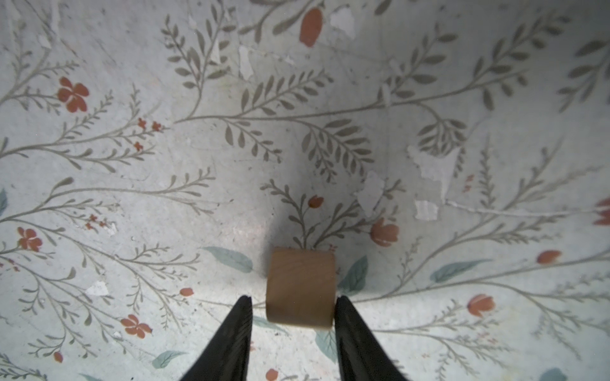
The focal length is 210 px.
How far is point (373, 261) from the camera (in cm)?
9.8
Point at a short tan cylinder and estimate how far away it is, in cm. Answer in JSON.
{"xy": [301, 281], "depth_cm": 9.0}
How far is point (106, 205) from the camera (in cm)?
10.6
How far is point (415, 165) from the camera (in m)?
0.083
